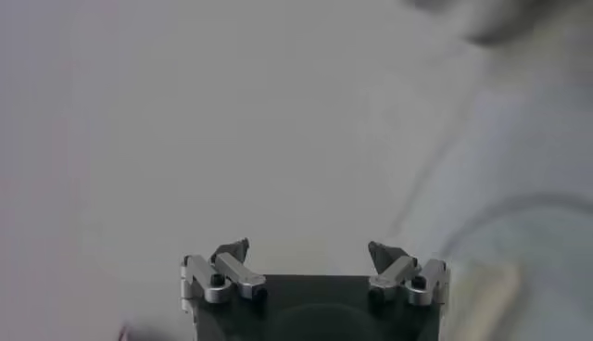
The point at (253, 198) is at a depth of 63.5 cm.
distance from the point at (321, 206) to the point at (253, 198) is roughly 14.1 cm
Weighing the point at (552, 86) against the point at (321, 206) for camera distance, the nearer is the point at (552, 86).
